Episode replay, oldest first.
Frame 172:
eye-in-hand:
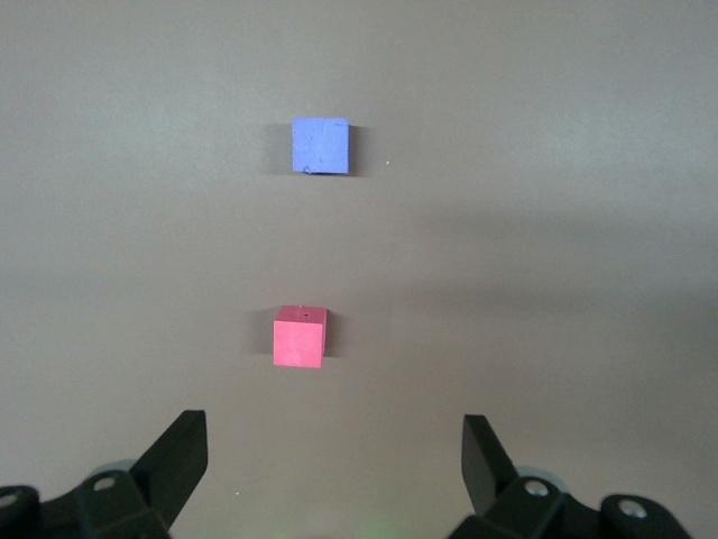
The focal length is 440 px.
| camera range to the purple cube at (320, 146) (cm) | 48.5 |
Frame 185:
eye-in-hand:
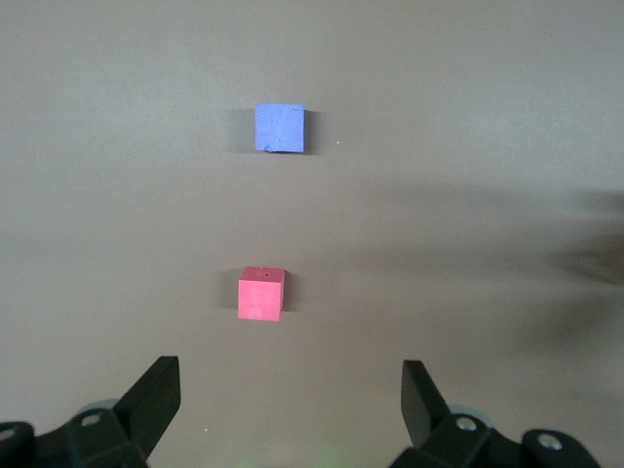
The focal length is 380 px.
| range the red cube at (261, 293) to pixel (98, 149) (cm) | 31.5 |
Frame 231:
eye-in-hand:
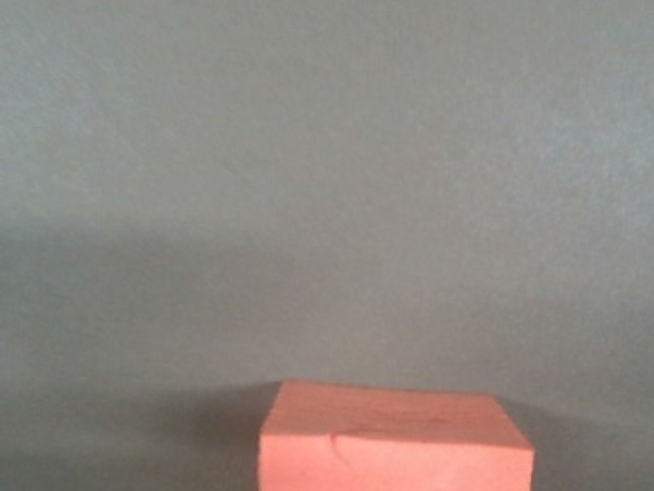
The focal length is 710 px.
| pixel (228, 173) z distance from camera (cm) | 20.6 |
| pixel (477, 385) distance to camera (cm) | 20.4 |
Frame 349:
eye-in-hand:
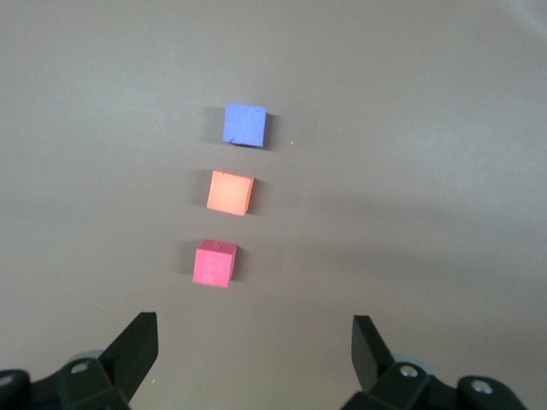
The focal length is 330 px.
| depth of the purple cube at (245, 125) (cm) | 51.4 |
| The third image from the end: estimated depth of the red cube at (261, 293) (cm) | 53.5 |
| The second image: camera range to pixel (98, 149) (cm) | 54.3 |
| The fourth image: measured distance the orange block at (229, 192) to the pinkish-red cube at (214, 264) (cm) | 12.2 |
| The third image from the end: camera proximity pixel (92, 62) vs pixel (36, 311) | pixel (92, 62) |
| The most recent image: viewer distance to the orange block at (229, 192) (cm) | 53.0 |
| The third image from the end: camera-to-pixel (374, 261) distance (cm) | 58.4 |
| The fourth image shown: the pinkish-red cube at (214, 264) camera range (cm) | 54.8 |
